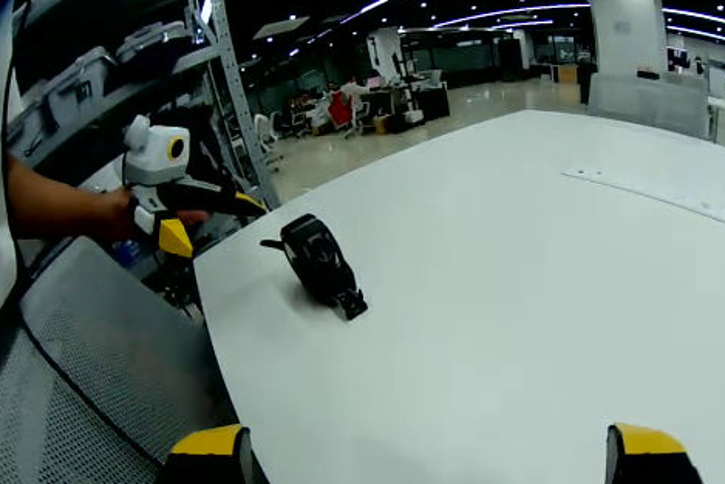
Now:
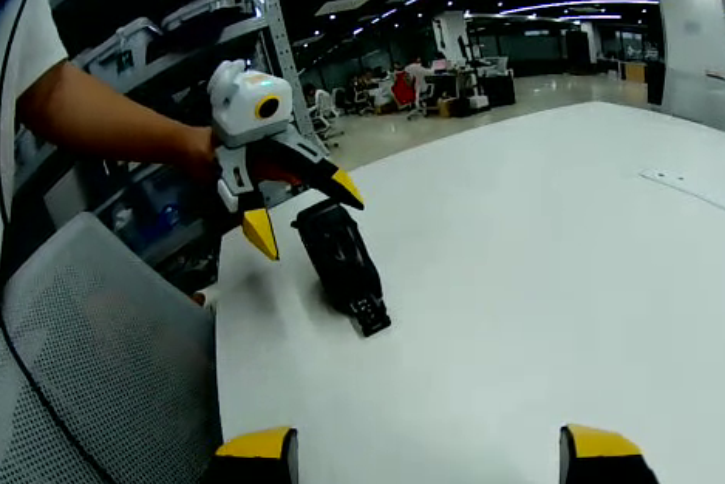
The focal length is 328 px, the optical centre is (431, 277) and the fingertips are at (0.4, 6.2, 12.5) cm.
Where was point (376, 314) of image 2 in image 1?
[356, 302]
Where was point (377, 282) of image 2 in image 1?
[352, 278]
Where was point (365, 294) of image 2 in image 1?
[343, 288]
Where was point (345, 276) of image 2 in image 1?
[326, 273]
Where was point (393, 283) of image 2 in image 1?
[363, 279]
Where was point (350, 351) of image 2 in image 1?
[335, 335]
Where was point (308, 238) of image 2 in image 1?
[292, 246]
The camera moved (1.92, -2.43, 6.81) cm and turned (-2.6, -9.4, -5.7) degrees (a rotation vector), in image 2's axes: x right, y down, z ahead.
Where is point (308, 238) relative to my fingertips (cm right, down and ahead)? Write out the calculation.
In image 1: (292, 246)
Lens distortion: small
Corrected for the turn = (292, 246) rotated by (2.6, 9.4, 5.7) degrees = (355, 222)
Disparity in x = 355 − 308 = 47 px
Pixels from centre = 355 − 431 = -76 px
Depth = (focal length × move right − pixels from centre × move ahead) ÷ disparity = (328 × 1.92 − (-76) × 6.81) ÷ 47 = (629.76 − (-517.56)) ÷ 47 = 1147.32 ÷ 47 = 24.4 cm
Right of the camera ≈ -9.7 cm
Down from the camera ≈ -3.1 cm
Offset = (right, down, depth) − fingertips = (-9.7, -3.1, 24.4) − (0.4, 6.2, 12.5) = (-10.1, -9.3, 11.9) cm
Between the fingers? no
